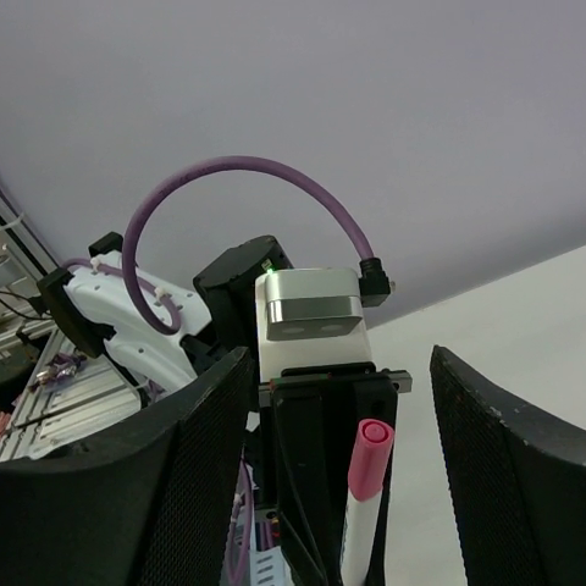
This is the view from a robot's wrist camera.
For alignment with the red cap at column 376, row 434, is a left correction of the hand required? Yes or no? No
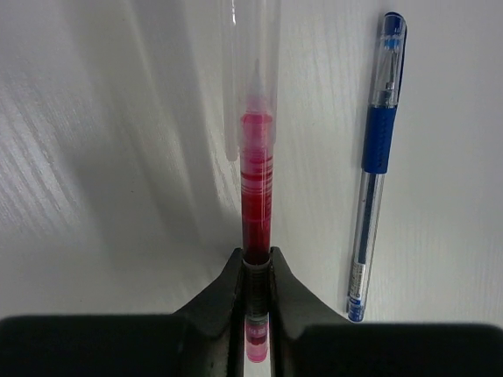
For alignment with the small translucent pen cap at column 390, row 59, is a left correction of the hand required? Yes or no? No
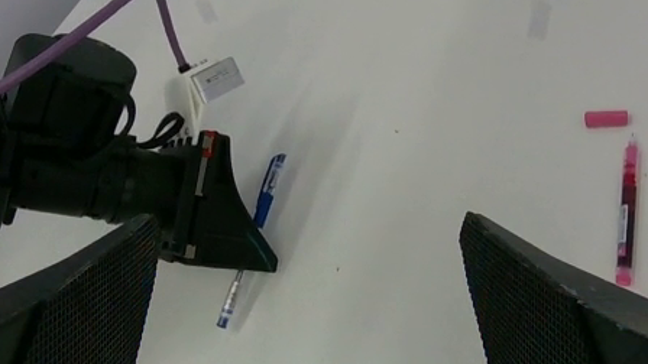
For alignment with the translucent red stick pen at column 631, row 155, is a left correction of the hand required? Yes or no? No
